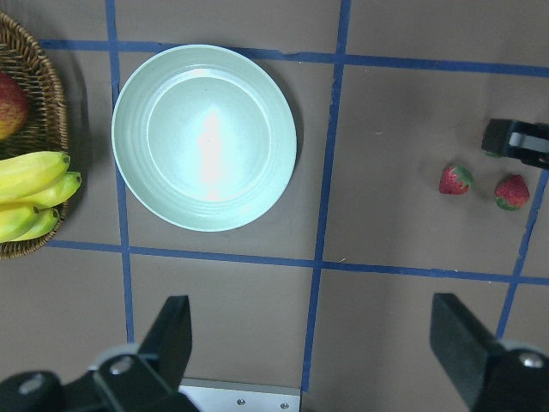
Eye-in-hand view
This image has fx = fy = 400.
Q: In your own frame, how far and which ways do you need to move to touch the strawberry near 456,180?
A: 164 millimetres right, 10 millimetres up and 268 millimetres forward.
